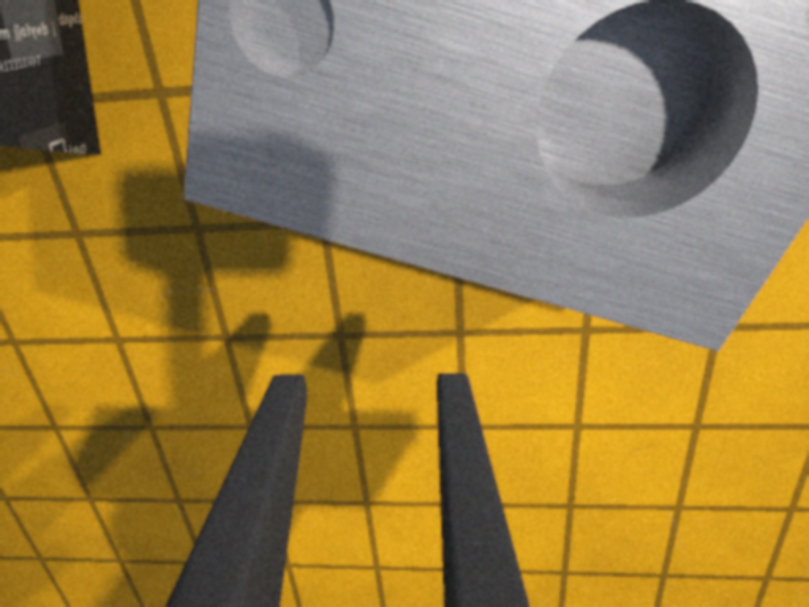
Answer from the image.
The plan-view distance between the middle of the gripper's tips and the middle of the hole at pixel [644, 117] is 76 millimeters.
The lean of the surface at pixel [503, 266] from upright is 90 degrees.
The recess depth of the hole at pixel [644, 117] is 24 millimeters.
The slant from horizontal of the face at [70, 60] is 90 degrees.
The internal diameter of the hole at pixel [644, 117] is 43 millimeters.
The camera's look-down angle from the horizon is 60 degrees.
